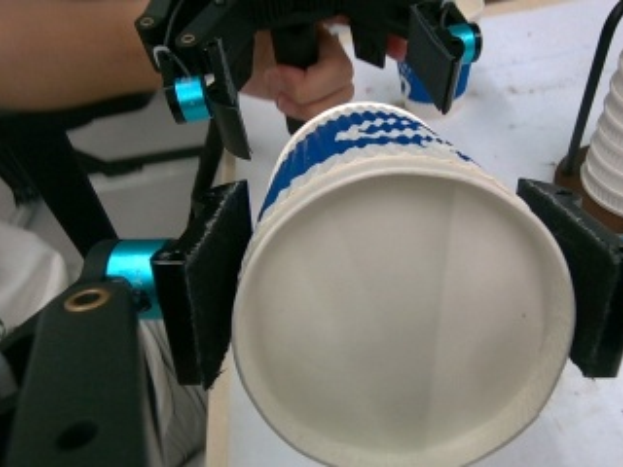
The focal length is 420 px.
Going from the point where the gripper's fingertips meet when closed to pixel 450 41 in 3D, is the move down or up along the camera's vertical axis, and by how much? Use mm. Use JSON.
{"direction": "up", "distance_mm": 75}

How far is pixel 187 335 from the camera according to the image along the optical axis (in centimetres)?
7.9

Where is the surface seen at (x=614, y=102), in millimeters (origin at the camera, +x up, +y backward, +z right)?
(78, -235, 180)

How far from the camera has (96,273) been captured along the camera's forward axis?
0.08m

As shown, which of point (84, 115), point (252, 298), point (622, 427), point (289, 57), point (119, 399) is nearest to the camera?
point (119, 399)

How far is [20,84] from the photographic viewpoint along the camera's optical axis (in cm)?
34.7

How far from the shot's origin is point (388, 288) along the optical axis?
7.3 centimetres

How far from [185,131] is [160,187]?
13.67 inches

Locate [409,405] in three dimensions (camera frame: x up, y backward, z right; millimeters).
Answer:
(-33, -80, 19)

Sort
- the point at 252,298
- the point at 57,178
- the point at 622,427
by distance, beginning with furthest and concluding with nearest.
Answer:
1. the point at 57,178
2. the point at 622,427
3. the point at 252,298

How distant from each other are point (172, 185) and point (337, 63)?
1.33m

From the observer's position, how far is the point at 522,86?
15.90 inches

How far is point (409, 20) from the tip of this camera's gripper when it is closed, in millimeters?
112

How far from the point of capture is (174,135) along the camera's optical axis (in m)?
1.72

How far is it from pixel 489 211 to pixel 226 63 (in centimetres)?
12.8

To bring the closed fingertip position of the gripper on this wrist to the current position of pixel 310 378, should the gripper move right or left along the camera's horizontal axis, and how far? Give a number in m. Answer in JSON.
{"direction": "left", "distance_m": 0.019}

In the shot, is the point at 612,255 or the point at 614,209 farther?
the point at 614,209

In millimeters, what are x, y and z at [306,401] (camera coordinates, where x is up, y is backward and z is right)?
(-34, -85, -1)

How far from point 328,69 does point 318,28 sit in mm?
24

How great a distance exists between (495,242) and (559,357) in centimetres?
2.6

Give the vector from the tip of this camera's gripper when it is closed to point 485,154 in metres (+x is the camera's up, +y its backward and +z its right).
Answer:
(0.072, -0.231, 0.127)

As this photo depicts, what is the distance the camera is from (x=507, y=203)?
0.216ft

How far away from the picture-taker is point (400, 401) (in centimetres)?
8.0

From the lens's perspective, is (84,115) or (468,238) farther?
(84,115)

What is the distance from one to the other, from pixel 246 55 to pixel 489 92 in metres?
0.31

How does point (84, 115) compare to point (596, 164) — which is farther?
point (84, 115)

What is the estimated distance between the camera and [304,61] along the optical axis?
24.8 cm
